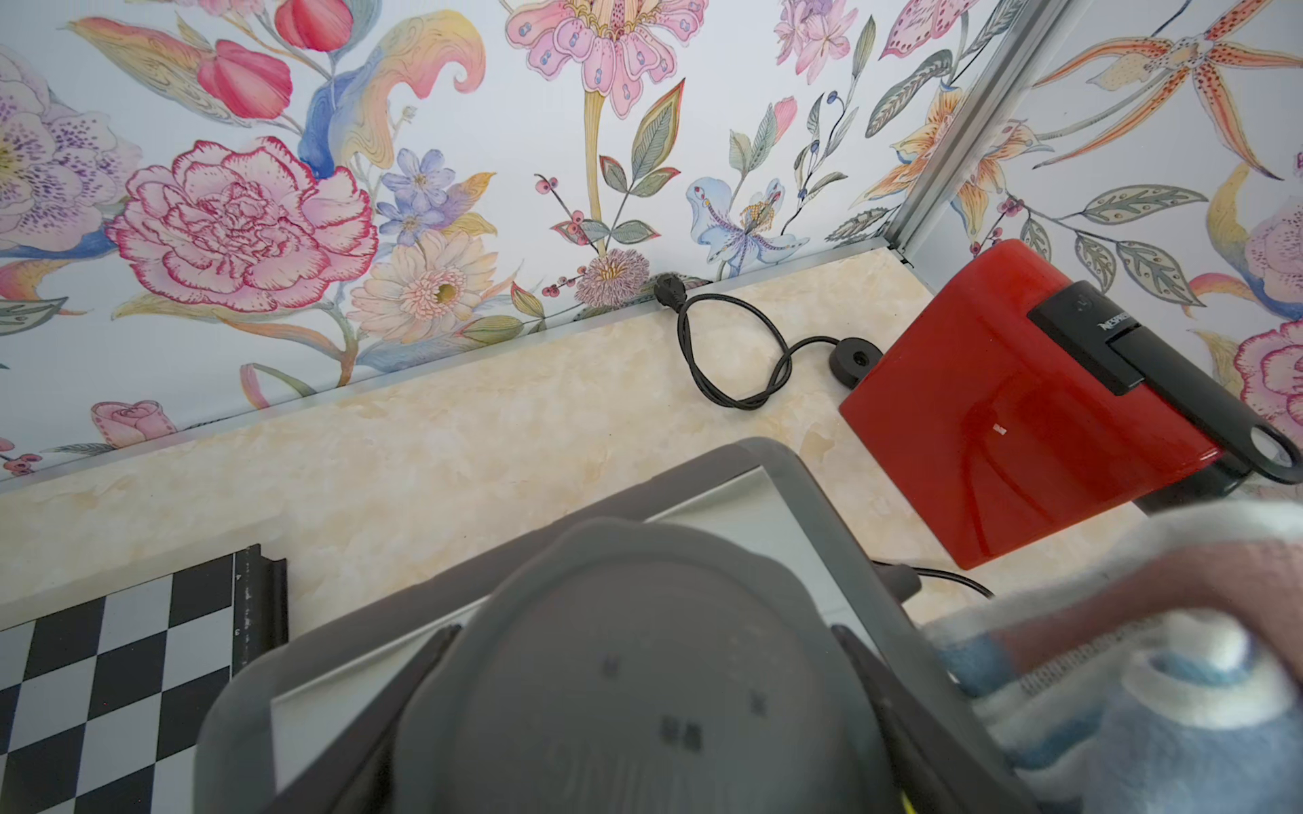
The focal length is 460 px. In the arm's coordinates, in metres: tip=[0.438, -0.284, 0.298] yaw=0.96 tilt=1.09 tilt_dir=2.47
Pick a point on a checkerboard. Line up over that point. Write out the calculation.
Checkerboard: at (115, 671)
Going straight down, the gripper lands at: (599, 717)
Offset right in the picture ~ -0.300 m
Offset up in the picture ~ 0.019 m
Picture right, in the arm's axes = (cos(yaw), sin(yaw)) = (cos(0.96), sin(0.96)) = (0.574, 0.819)
Picture up, in the arm's axes = (-sin(yaw), cos(yaw)) = (-0.819, 0.574)
Move = offset right * picture right + offset up * picture up = -0.300 * (0.574, 0.819) + 0.019 * (-0.819, 0.574) = (-0.188, -0.235) m
Target = tip + move = (0.438, -0.284) + (-0.188, -0.235) = (0.250, -0.519) m
Length of the move = sqrt((-0.188)**2 + (-0.235)**2) = 0.301 m
Lined up to begin with (within 0.02 m)? 0.301 >= 0.02, so no
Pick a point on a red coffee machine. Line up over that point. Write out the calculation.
Red coffee machine: at (1029, 414)
Going straight down, the gripper lands at: (599, 717)
Offset right in the picture ~ 0.299 m
Offset up in the picture ~ 0.170 m
Picture right, in the arm's axes = (cos(yaw), sin(yaw)) = (cos(0.96), sin(0.96)) = (0.574, 0.819)
Picture up, in the arm's axes = (-sin(yaw), cos(yaw)) = (-0.819, 0.574)
Move = offset right * picture right + offset up * picture up = 0.299 * (0.574, 0.819) + 0.170 * (-0.819, 0.574) = (0.032, 0.342) m
Target = tip + move = (0.438, -0.284) + (0.032, 0.342) = (0.470, 0.058) m
Length of the move = sqrt(0.032**2 + 0.342**2) = 0.343 m
Lined up to begin with (within 0.02 m)? 0.343 >= 0.02, so no
